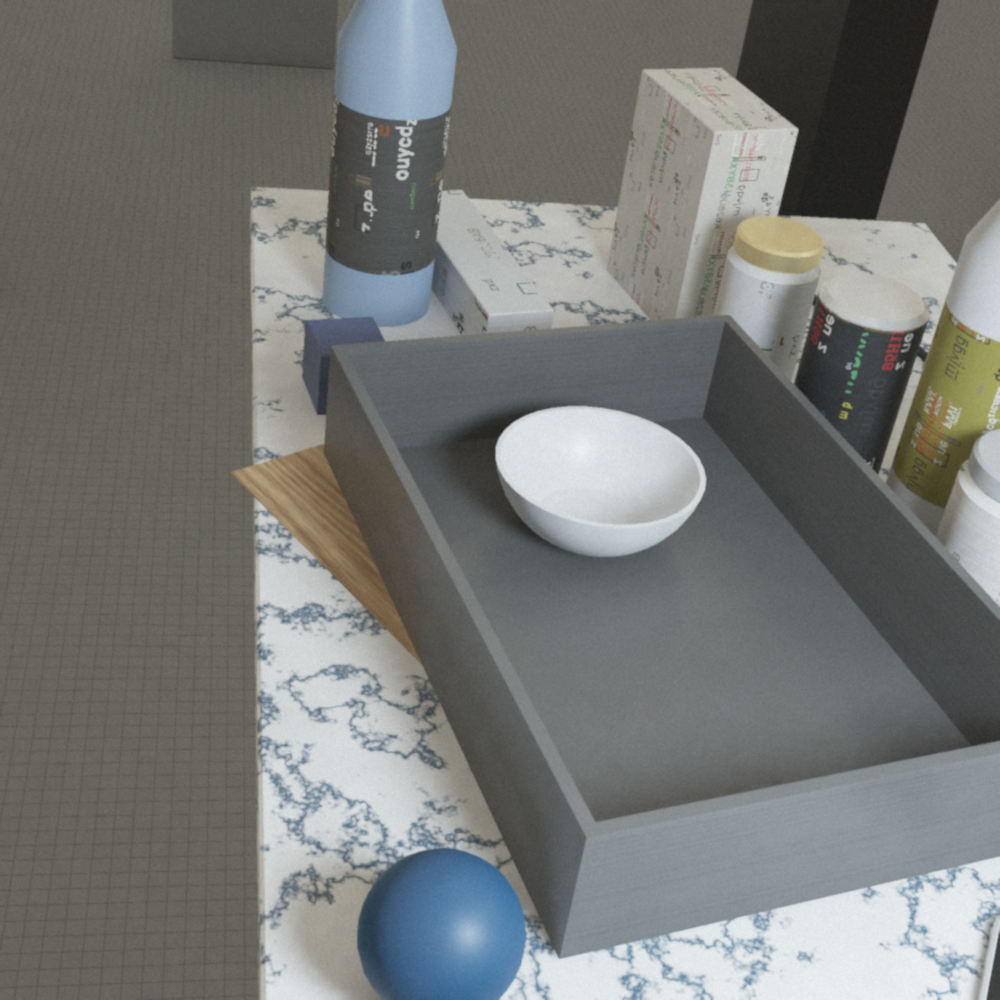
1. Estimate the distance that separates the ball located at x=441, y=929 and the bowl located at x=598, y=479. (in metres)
about 0.391 m
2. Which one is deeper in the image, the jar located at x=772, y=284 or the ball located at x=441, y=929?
the jar
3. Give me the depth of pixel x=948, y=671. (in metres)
about 0.787 m
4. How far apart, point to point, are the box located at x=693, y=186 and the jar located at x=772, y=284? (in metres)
about 0.103 m
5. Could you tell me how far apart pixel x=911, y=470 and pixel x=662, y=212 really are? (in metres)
about 0.289 m
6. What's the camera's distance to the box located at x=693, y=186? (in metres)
about 1.030 m
